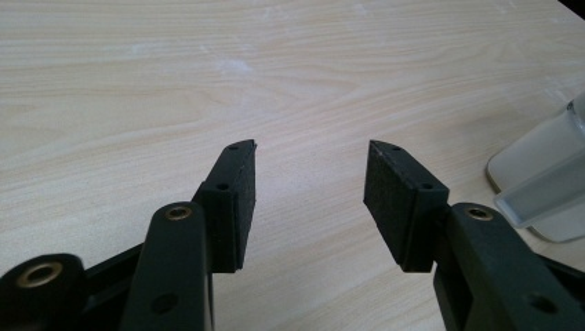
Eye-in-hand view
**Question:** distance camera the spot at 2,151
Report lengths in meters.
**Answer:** 0.148 meters

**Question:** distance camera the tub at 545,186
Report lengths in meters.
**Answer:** 0.155 meters

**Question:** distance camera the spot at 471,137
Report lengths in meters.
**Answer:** 0.245 meters

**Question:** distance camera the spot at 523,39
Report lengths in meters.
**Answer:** 0.376 meters

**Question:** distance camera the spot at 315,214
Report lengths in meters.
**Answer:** 0.172 meters

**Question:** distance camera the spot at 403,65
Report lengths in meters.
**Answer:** 0.276 meters

